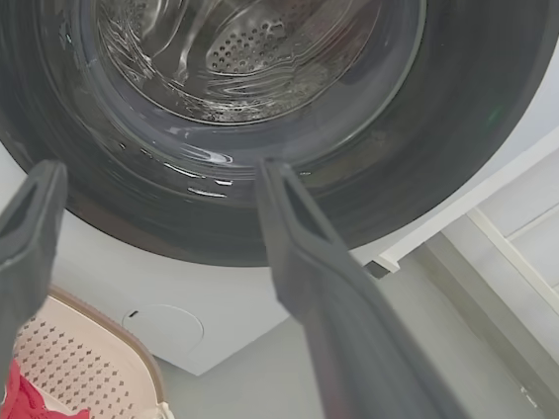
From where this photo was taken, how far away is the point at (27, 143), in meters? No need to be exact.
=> 0.43m
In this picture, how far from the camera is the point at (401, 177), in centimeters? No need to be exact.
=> 50cm
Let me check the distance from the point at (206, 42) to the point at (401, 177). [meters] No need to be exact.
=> 0.23m
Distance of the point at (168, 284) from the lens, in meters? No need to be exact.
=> 0.63m
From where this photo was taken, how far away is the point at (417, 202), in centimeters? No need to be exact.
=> 51cm
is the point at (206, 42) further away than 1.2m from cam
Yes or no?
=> no
